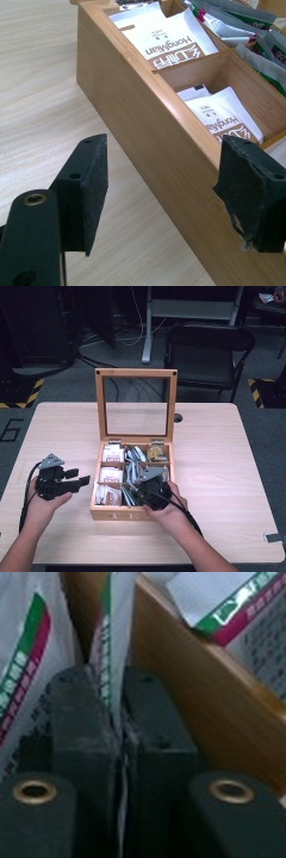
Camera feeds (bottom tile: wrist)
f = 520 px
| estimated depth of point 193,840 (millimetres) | 71 |
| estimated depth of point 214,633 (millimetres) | 98 |
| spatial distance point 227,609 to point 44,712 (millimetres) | 39 |
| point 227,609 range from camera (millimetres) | 98 |
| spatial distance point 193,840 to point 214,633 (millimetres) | 42 |
